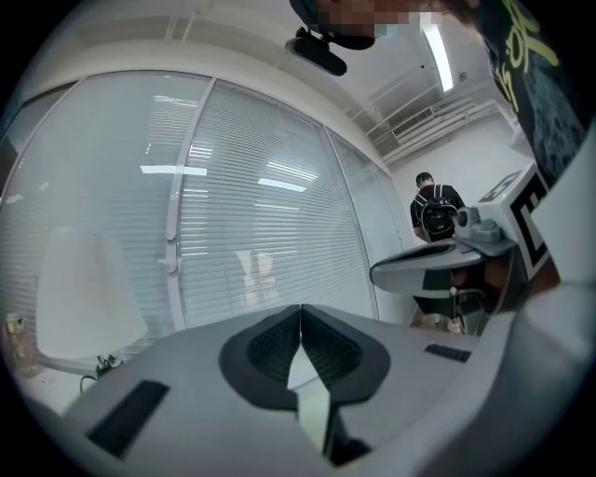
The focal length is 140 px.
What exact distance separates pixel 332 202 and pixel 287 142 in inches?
17.53

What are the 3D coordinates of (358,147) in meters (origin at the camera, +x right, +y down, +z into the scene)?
(0.693, -1.064, 1.413)

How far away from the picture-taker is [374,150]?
1.94 meters

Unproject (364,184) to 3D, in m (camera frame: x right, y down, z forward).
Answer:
(0.595, -0.485, 1.165)

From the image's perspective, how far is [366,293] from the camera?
2.635 feet

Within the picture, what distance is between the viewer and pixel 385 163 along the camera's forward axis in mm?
2093

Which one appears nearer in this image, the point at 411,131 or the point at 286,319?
the point at 286,319

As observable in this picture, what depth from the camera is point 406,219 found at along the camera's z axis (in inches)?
73.22

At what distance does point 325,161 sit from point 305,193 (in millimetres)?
388

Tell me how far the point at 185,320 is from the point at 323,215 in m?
0.71

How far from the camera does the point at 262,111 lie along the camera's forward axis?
67.6 cm

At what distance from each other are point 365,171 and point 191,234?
1.52 meters

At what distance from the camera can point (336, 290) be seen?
0.66 m

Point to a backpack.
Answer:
(435,210)

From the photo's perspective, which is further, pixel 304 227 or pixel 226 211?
pixel 304 227

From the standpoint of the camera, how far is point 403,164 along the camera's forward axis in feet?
6.24

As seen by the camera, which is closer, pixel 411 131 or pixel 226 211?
pixel 226 211

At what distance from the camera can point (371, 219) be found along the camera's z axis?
1.05 m
